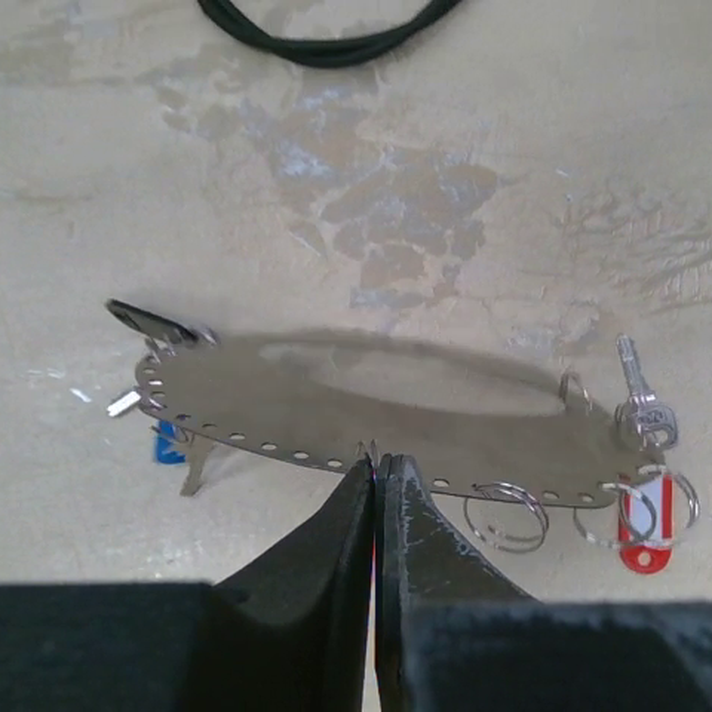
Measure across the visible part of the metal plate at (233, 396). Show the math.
True span ≈ 22.2 cm
Opposite edges: (143, 359), (661, 463)
Apparent span = √((661 - 143)² + (463 - 359)²) = 528 px
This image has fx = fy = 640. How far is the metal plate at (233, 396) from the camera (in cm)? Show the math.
Distance = focal length · true span / apparent span = 640 · 22.2 / 528 = 26.9 cm
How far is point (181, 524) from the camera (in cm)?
25.8
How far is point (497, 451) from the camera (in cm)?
26.2
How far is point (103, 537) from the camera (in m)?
0.255
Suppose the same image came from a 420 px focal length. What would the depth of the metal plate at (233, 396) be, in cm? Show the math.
Distance = focal length · true span / apparent span = 420 · 22.2 / 528 = 17.7 cm
